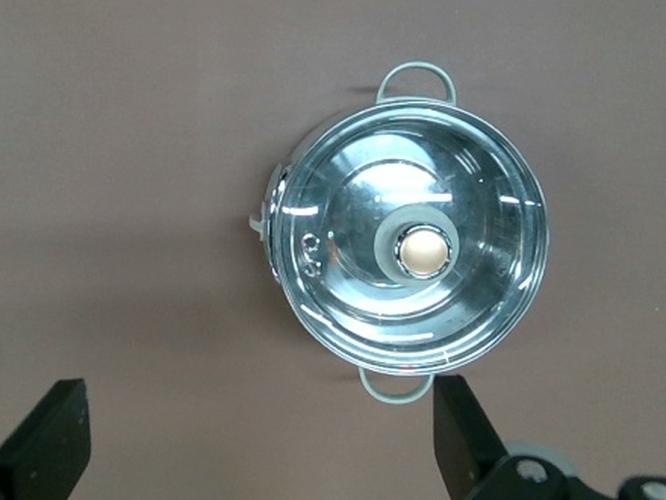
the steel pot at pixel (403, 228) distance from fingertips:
0.323 meters
